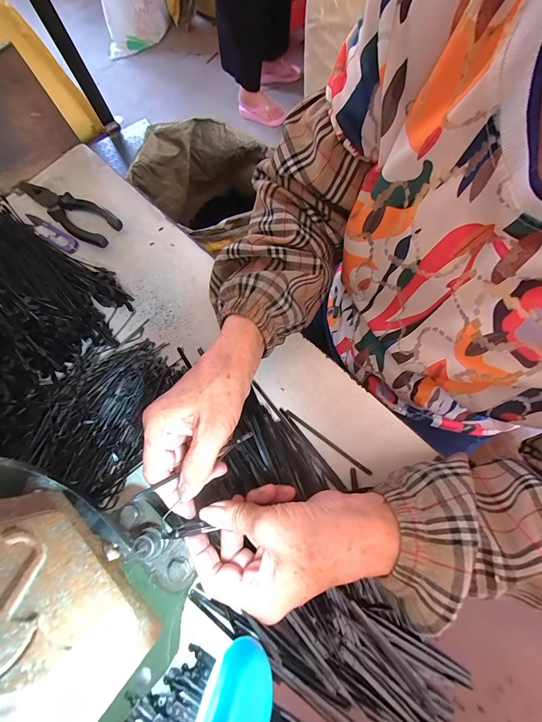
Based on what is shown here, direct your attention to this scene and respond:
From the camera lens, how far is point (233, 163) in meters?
0.759

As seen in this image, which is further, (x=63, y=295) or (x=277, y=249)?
(x=63, y=295)

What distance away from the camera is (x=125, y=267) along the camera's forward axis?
376mm

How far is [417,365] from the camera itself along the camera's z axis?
28.8cm

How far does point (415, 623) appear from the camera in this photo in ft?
0.611

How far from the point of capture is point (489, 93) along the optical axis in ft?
0.504

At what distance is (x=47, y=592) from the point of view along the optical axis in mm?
109

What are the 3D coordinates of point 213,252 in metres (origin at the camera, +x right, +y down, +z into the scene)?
(-0.118, -0.222, 0.616)

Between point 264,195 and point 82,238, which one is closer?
point 264,195

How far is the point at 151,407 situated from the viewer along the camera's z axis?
0.732 ft

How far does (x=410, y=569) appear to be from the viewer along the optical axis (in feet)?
0.589

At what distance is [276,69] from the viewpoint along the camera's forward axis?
4.951 feet

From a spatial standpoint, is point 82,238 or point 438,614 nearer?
point 438,614

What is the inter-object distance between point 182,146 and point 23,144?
357 millimetres

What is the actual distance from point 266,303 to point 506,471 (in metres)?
0.232

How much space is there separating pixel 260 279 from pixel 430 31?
0.558 ft

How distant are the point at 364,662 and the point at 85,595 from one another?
239mm

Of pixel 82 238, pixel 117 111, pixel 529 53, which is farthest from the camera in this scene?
pixel 117 111

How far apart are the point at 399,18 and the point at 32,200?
47.6 cm

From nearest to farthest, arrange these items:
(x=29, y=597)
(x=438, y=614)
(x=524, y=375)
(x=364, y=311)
(x=29, y=597)
(x=438, y=614)
(x=524, y=375)
(x=364, y=311)

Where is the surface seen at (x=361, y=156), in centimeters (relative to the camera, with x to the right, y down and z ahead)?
(7.1, -16.2, 23.7)

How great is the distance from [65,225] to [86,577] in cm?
42.1

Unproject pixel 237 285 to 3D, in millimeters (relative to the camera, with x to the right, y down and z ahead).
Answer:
(-28, -64, 255)
